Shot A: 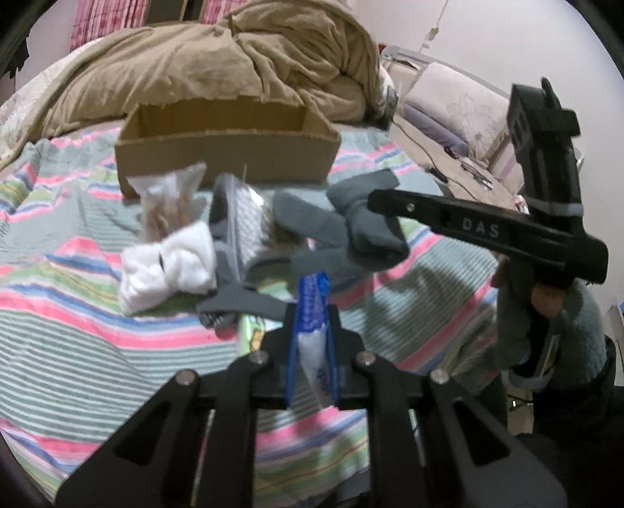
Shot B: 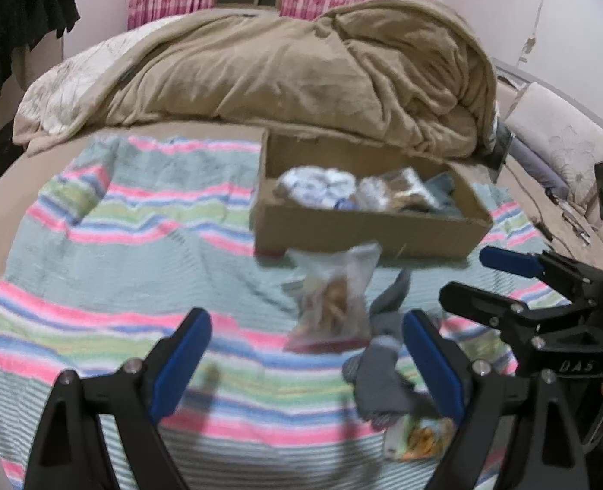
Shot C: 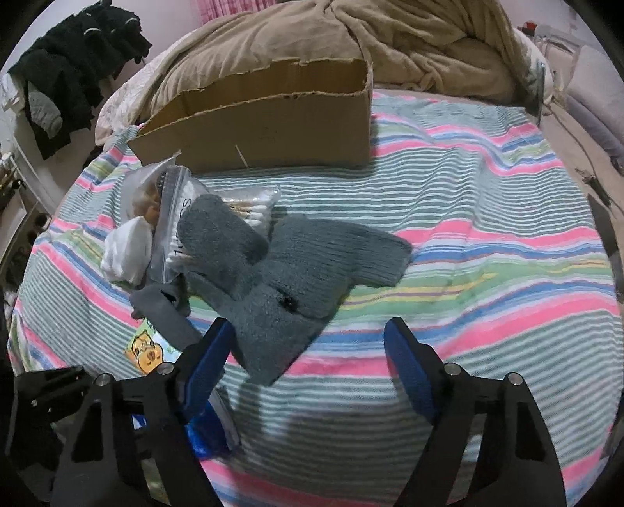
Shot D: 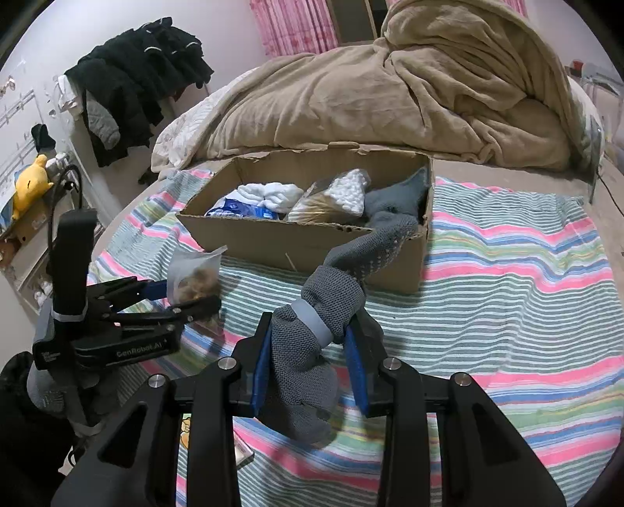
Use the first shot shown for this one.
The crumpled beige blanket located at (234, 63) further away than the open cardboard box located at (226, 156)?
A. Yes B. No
A.
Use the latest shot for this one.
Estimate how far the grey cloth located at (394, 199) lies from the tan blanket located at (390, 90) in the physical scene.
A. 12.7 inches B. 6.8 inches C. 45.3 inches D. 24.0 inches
A.
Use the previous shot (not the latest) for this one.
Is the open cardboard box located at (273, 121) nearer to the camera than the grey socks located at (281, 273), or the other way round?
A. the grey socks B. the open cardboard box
A.
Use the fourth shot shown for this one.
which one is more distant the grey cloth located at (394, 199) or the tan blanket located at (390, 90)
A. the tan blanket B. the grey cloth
A.
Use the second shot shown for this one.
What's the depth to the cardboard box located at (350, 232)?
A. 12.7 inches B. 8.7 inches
B.
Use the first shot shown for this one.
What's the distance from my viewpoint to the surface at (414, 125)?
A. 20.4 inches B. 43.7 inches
B.
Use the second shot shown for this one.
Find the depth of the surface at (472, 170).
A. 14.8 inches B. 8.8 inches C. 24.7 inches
C.
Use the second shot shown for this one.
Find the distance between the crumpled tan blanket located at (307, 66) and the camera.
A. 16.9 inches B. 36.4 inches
A.
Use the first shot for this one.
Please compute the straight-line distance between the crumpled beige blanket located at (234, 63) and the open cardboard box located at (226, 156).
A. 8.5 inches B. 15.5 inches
B.
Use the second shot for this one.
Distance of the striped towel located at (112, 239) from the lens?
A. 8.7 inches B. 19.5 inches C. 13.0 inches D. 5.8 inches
A.
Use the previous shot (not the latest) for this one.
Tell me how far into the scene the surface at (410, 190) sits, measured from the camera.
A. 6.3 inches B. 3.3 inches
A.
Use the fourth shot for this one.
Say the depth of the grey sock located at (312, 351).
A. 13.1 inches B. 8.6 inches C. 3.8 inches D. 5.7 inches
C.
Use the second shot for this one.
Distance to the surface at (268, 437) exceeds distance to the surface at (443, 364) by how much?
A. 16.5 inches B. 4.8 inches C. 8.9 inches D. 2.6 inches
D.
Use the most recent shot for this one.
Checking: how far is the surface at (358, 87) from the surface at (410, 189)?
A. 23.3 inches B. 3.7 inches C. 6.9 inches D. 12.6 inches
D.
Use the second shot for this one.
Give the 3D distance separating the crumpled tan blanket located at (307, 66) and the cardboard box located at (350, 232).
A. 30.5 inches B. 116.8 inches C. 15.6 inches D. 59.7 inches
C.
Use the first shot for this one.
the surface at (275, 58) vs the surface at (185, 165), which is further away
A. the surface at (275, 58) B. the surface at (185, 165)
A.
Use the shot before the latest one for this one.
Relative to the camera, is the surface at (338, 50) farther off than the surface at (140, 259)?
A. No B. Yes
B.
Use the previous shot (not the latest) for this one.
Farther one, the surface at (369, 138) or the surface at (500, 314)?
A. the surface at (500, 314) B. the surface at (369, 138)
B.
